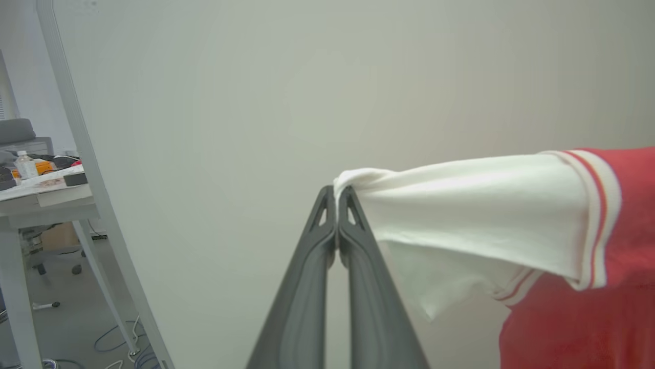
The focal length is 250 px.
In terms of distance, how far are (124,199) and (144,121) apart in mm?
100

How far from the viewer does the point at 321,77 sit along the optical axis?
1.078 feet

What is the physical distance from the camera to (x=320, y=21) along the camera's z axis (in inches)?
12.33

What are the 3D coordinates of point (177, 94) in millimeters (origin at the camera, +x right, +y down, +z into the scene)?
(-174, -95, 289)

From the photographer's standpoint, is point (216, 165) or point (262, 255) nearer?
point (216, 165)

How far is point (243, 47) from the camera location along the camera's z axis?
0.987 ft

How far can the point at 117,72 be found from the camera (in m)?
0.247

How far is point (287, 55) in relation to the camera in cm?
31.7

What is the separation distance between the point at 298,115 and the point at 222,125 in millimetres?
102

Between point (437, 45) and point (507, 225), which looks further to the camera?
point (437, 45)

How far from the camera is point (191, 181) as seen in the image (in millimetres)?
355

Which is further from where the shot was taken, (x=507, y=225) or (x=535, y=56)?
(x=535, y=56)

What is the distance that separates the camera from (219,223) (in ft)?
1.269

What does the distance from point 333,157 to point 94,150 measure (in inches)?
11.03

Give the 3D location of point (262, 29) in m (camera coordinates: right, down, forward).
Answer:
(-0.078, -0.178, 0.302)

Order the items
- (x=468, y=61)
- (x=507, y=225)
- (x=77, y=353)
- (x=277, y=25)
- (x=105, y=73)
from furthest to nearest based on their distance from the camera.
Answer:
(x=77, y=353)
(x=468, y=61)
(x=277, y=25)
(x=105, y=73)
(x=507, y=225)

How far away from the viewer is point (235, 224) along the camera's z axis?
38.9cm

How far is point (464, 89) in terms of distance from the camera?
343 millimetres

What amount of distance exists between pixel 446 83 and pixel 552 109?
17.1cm

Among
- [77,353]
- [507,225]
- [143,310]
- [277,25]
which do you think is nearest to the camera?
[507,225]

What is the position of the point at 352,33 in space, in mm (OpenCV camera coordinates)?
(34, -184, 320)

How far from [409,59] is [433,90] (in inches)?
2.10

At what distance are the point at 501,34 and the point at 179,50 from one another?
1.334 feet
